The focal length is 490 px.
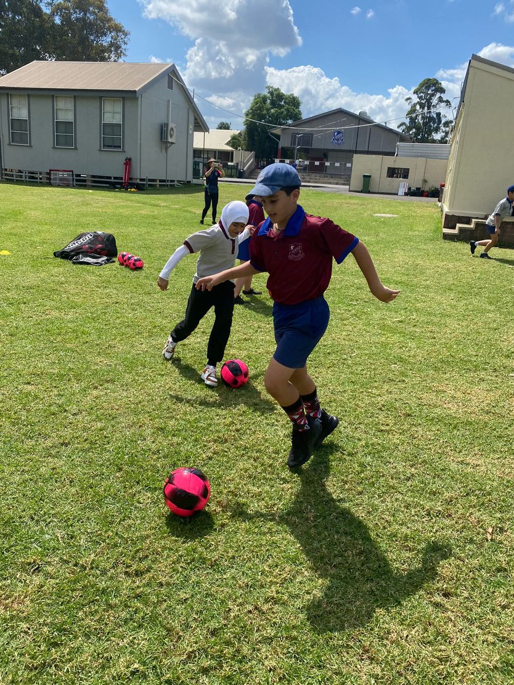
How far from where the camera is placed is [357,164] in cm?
3892

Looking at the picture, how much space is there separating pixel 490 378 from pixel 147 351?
3.63 meters

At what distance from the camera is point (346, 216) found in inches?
757

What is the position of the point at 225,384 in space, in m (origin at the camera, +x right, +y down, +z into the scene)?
(-0.30, 0.40, 4.73)

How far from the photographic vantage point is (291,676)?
205 cm

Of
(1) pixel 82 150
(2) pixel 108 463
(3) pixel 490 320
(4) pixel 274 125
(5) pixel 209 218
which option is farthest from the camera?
(4) pixel 274 125

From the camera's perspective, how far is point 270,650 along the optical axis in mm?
2157

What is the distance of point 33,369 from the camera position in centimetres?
474

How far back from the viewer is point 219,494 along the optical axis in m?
3.17

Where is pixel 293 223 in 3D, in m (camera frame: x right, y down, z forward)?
(0.22, -0.74, 3.06)

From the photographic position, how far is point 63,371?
4754 mm

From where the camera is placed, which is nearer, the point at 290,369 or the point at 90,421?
the point at 290,369

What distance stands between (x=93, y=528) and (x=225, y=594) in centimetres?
88

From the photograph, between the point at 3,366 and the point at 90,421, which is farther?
the point at 3,366

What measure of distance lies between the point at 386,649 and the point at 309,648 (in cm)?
34

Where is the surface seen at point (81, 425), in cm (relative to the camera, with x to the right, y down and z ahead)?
(-137, 64, 384)

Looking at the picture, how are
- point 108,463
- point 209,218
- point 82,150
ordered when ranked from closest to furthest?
point 108,463, point 209,218, point 82,150

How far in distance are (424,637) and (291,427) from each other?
77.1 inches

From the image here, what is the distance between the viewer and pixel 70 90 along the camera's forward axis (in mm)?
24606

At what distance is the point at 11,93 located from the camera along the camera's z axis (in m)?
25.7

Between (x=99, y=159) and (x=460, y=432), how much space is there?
26.1 m

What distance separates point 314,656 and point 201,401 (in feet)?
8.21
